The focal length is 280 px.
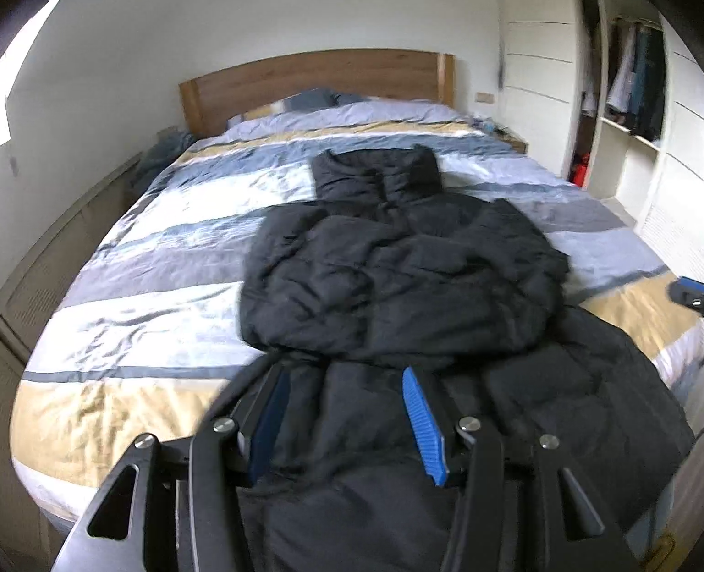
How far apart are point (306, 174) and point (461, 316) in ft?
2.209

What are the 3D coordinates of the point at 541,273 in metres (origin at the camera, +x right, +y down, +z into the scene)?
(0.237, -0.017, 0.294)

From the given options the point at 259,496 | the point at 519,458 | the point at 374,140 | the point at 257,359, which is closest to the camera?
the point at 519,458

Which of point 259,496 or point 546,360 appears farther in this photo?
point 546,360

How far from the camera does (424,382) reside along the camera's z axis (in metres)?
0.099

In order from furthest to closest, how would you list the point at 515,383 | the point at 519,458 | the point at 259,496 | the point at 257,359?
1. the point at 257,359
2. the point at 515,383
3. the point at 259,496
4. the point at 519,458

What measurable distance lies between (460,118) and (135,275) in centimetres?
170.5

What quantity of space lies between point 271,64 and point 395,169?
4.837ft

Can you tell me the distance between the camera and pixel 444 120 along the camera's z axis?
4.374 ft

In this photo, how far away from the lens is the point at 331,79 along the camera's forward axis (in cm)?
143.5

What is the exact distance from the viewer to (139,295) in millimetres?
421

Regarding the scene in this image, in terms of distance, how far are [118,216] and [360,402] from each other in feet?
6.142

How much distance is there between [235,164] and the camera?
0.941 m

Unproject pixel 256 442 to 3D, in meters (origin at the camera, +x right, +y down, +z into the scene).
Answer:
(-0.027, 0.044, 0.068)

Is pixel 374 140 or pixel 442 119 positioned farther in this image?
pixel 442 119

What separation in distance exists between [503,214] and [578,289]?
19.8 centimetres

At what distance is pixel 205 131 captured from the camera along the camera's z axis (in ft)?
4.834

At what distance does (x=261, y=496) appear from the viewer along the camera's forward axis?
0.570 feet

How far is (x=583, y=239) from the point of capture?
488mm

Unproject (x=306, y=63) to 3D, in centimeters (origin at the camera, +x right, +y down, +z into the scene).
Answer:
(-27.6, -139.4, 133.1)

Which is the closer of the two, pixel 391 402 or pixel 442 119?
pixel 391 402

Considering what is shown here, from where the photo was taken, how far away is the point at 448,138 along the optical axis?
1.095m

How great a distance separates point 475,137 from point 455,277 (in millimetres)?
1193
